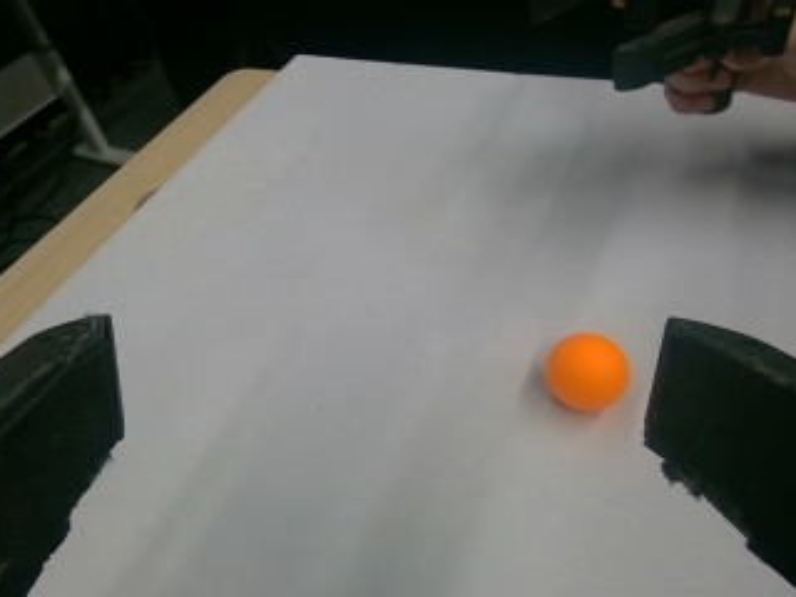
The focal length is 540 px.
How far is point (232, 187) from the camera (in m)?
0.475
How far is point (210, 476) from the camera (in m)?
0.302
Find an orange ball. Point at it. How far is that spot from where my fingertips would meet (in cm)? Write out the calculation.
Where the fingertips would meet: at (381, 334), depth ~ 11.4 cm
Orange ball: at (585, 366), depth ~ 26.9 cm
Forward = object depth - fingertip depth = 26.9 - 11.4 = 15.5 cm
Right of the fingertips ~ 11.5 cm
Down from the fingertips ~ 2.7 cm
Straight-line distance = sqrt(forward**2 + right**2 + down**2) = sqrt(15.5**2 + 11.5**2 + 2.7**2) = 19.5 cm
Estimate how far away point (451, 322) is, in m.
0.344
